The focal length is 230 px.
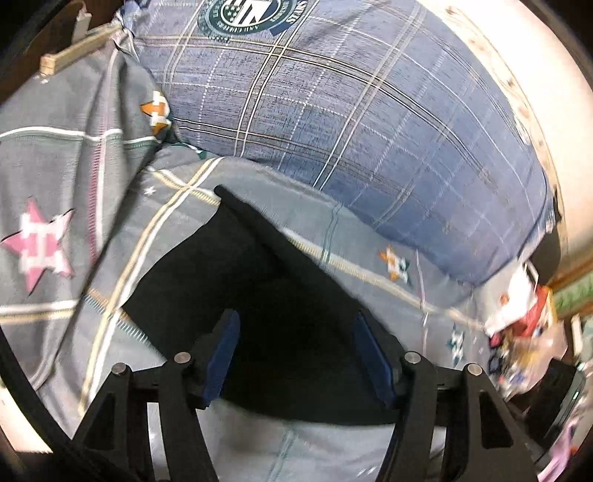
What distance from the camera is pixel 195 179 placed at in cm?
29.7

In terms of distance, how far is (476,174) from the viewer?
1.124 feet

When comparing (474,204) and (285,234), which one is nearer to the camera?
(285,234)

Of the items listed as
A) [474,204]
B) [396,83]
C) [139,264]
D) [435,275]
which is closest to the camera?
[139,264]

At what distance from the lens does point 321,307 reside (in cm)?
28.5

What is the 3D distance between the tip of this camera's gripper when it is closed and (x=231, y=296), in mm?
137

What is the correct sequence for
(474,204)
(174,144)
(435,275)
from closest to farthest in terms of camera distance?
(174,144) → (474,204) → (435,275)

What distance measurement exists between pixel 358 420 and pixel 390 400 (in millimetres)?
246

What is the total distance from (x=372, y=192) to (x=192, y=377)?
15.77 inches

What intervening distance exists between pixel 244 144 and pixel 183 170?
4.15 inches

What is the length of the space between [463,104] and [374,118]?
191 mm

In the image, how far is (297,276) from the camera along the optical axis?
289 mm

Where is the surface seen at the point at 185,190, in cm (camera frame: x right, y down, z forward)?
(-15.4, -8.7, 28.3)

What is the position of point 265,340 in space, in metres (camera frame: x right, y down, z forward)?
(-0.033, 0.099, 0.239)

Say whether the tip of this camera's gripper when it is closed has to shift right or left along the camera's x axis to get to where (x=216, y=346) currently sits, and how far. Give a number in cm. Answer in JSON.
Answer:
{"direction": "left", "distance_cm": 3.1}

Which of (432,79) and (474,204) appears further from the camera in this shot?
(474,204)

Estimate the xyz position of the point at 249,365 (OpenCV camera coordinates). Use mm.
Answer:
(-49, 121, 219)

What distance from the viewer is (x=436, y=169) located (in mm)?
348

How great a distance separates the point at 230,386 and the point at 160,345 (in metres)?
0.084

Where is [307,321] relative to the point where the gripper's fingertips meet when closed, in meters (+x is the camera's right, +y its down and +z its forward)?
(0.014, 0.050, 0.139)

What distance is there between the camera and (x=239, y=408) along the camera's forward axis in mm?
193

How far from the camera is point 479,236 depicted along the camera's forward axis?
43.7cm

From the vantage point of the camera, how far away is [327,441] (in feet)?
0.688

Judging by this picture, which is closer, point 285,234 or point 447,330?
point 285,234

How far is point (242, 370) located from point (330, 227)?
0.252m

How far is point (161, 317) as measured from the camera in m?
0.201

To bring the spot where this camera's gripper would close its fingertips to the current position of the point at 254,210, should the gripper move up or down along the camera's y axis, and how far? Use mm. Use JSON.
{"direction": "up", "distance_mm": 92}
